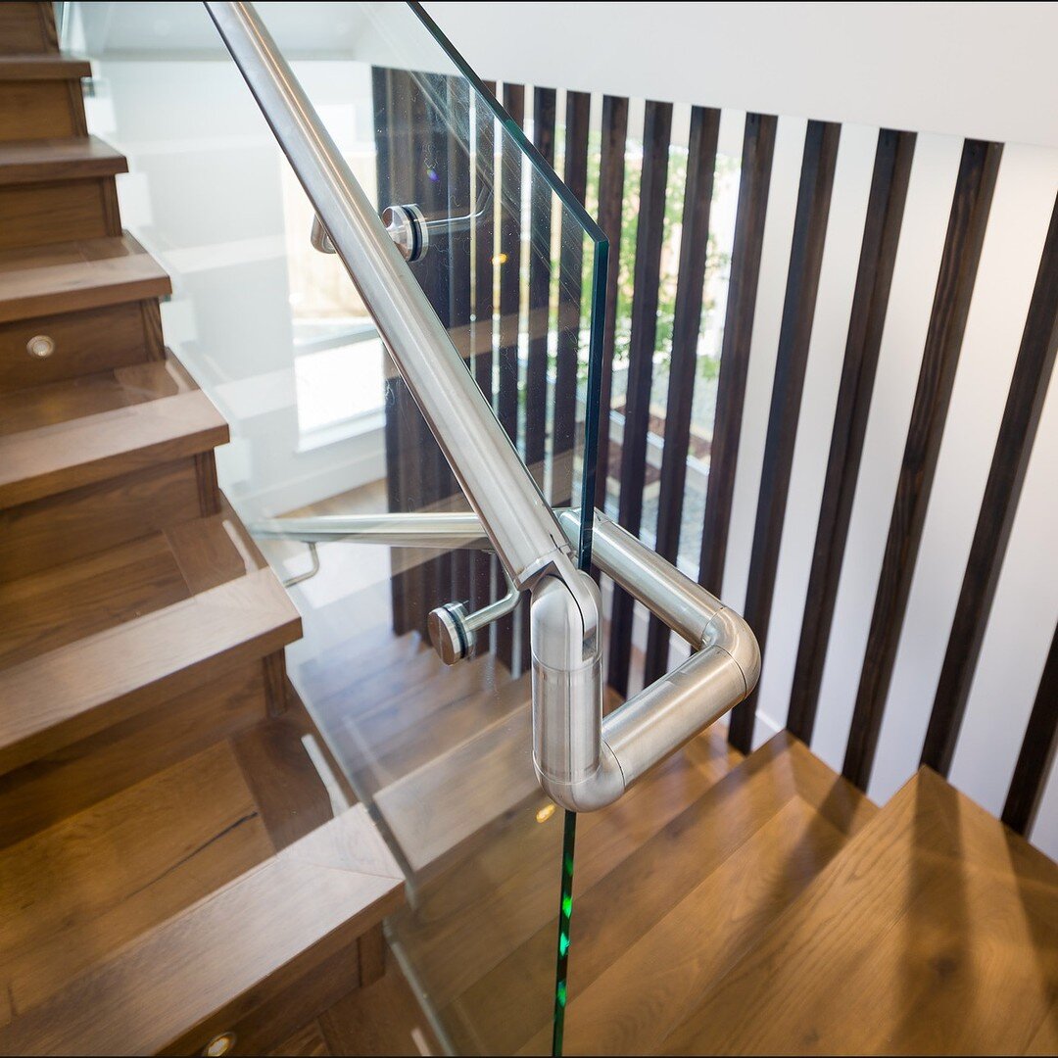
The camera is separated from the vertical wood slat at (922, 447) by 9 feet.
